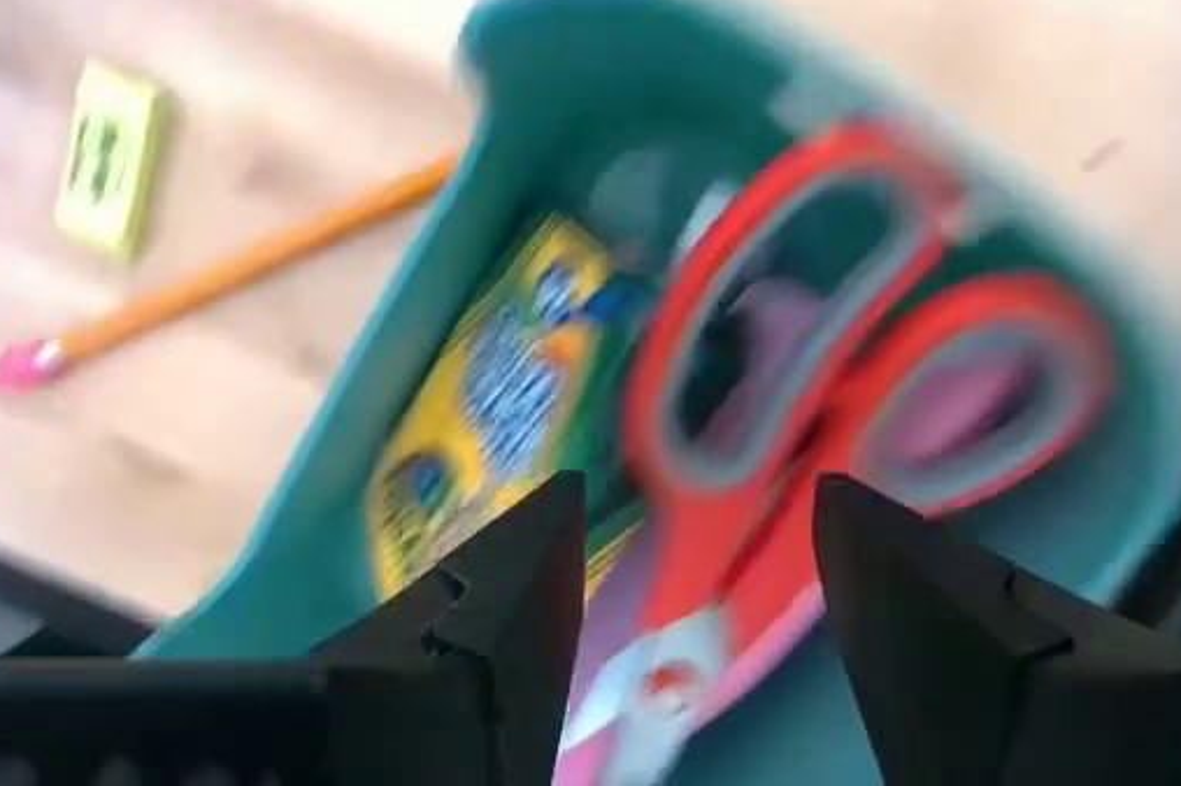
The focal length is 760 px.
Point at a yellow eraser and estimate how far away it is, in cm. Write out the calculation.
Pixel: (119, 101)
Endpoints: (92, 244), (126, 75)
Span in the image = sqrt((126 - 92)^2 + (244 - 75)^2) = 172 px
Real span ≈ 4.9 cm
Depth = focal length * real span / span in the image = 760 * 4.9 / 172 = 21.7 cm
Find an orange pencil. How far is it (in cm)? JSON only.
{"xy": [36, 359], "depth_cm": 22.8}
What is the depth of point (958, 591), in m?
0.071
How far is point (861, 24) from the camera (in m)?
0.185
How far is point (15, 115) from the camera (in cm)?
21.5
